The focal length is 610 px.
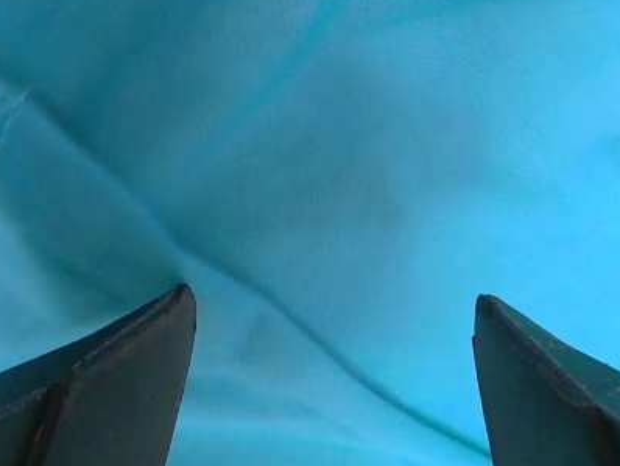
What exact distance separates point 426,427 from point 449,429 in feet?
0.043

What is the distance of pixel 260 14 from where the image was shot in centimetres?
13.8

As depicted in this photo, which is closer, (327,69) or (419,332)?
(327,69)

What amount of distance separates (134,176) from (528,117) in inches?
4.53

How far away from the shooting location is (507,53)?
166 millimetres

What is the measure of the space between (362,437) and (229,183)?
4.72 inches

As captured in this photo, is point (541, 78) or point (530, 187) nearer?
point (541, 78)

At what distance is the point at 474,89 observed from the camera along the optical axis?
0.169 m

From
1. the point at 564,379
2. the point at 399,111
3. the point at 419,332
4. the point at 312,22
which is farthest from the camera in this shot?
the point at 419,332

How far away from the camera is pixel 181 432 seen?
0.656 ft

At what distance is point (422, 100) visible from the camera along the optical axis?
165mm

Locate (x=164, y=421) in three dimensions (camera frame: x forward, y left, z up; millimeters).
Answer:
(131, 31, -40)

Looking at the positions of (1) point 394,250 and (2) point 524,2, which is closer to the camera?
(2) point 524,2

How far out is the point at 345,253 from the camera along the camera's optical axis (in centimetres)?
18.4

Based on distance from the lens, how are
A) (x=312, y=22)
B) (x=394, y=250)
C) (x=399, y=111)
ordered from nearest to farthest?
(x=312, y=22)
(x=399, y=111)
(x=394, y=250)

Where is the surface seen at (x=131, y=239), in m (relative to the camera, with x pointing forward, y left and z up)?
(0.158, 0.045, -0.002)

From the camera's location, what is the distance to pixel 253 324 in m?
0.186

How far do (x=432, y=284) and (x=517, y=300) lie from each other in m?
0.042

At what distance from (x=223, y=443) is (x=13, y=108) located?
0.420 ft

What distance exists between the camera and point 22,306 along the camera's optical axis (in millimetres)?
154

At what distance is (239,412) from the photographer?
0.202m

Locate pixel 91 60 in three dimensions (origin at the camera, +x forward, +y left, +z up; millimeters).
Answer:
(132, 46, 37)

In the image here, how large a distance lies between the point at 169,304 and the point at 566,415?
0.086m
